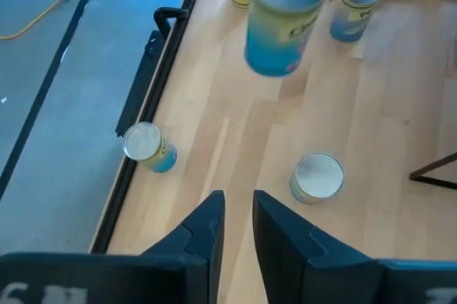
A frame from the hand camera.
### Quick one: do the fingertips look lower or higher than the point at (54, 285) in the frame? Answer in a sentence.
In the frame, the fingertips appear higher than the point at (54, 285).

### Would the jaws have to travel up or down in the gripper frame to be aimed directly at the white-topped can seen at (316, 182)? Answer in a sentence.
For pointing at the white-topped can seen at (316, 182), the required vertical shift in the tool frame is down.

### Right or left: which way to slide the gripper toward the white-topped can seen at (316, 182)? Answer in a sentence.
In this image, the white-topped can seen at (316, 182) sits on the gripper's right.

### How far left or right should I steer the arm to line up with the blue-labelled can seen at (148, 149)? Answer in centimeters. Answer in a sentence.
The lateral move that lines the hand up with the blue-labelled can seen at (148, 149) is 12 cm to the left.

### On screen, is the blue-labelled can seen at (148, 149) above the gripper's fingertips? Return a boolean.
True.

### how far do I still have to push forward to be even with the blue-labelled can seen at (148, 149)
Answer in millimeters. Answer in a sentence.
For the fingertips to be even with the blue-labelled can seen at (148, 149), the arm must advance 334 mm.

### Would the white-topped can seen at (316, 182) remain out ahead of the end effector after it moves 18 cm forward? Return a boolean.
True

